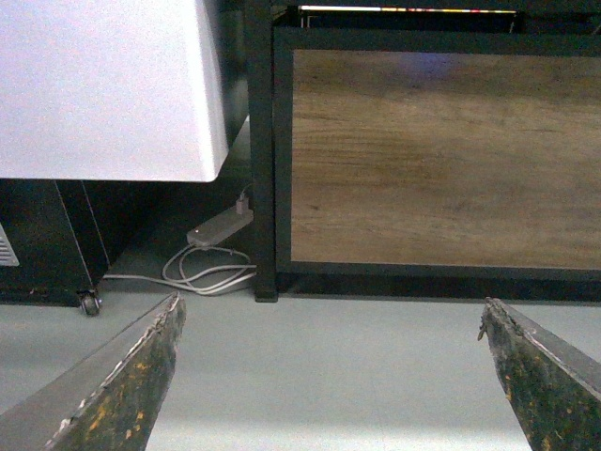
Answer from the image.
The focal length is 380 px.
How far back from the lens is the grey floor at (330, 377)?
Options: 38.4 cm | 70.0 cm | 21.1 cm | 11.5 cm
70.0 cm
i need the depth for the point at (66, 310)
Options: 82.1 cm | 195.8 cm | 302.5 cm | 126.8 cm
82.1 cm
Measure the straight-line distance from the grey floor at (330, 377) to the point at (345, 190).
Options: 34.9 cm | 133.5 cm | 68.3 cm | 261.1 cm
34.9 cm
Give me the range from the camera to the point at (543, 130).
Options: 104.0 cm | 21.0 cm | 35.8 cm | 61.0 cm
61.0 cm
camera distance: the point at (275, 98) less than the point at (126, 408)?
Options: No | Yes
No
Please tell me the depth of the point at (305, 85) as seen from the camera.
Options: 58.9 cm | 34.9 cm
58.9 cm
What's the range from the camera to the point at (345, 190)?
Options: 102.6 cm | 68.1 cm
68.1 cm
